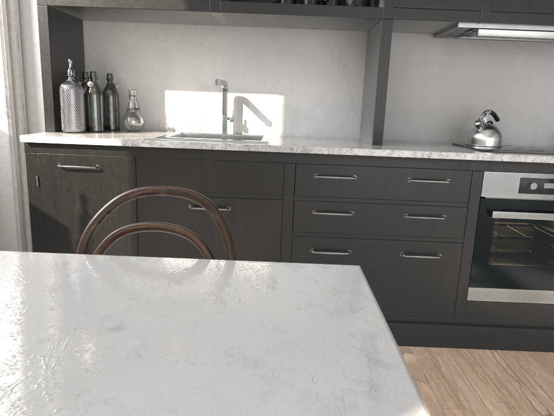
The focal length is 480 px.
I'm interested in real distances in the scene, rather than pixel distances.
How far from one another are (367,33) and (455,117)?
0.69 metres

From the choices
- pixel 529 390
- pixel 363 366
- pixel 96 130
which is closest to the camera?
pixel 363 366

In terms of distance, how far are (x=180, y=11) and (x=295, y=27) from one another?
2.13ft

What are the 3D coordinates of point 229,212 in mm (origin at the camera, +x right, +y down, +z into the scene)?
(-219, 2, 2219)

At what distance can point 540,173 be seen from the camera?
216 cm

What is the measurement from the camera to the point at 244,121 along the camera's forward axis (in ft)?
8.94

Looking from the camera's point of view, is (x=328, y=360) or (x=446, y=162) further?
(x=446, y=162)

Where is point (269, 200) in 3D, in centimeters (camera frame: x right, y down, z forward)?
(-3, -5, 220)

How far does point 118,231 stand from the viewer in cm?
115

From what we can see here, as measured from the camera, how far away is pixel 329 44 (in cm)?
263

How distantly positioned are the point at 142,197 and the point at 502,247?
169 cm

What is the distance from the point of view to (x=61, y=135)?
2.18 metres

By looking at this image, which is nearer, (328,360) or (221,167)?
(328,360)

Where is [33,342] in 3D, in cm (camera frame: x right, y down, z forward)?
(-35, 19, 69)

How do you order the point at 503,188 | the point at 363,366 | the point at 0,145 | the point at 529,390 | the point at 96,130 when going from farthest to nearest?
the point at 0,145 > the point at 96,130 > the point at 503,188 > the point at 529,390 > the point at 363,366

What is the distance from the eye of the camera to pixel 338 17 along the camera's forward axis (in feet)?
7.32

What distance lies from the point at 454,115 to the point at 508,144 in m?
0.36

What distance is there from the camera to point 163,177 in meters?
2.19

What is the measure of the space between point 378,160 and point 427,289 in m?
0.67

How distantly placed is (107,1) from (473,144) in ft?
6.28

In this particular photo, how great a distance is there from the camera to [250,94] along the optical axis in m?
2.69

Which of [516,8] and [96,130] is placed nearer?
[516,8]

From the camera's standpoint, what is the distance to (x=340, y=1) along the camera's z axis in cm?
229
